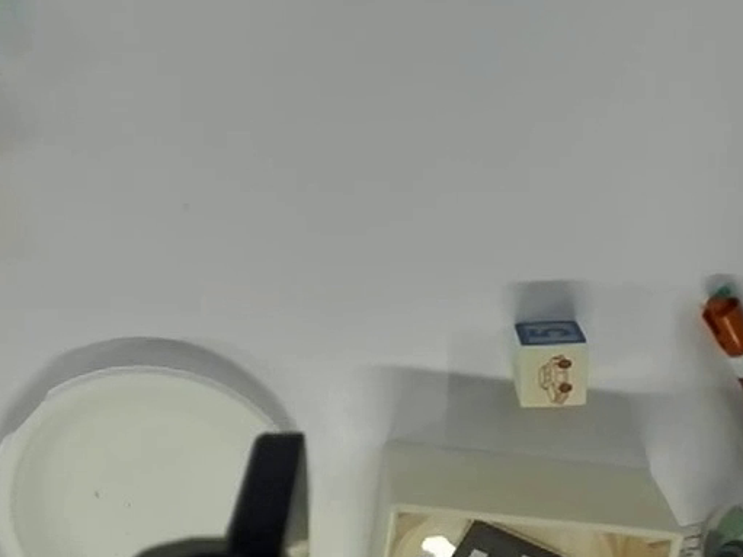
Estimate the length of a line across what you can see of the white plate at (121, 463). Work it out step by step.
Real size ≈ 14.2 cm
Edge pixels: (0, 542), (243, 398)
Size in pixels = √((243 − 0)² + (542 − 398)²) = 282 px
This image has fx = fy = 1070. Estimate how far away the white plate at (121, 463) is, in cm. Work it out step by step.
Depth = focal length × real size / size in pixels = 1070 × 14.2 / 282 = 53.9 cm
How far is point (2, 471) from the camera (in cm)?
50.8
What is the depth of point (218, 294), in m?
0.49
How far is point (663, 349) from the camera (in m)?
0.51
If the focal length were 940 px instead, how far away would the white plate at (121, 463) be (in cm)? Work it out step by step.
Depth = focal length × real size / size in pixels = 940 × 14.2 / 282 = 47.3 cm
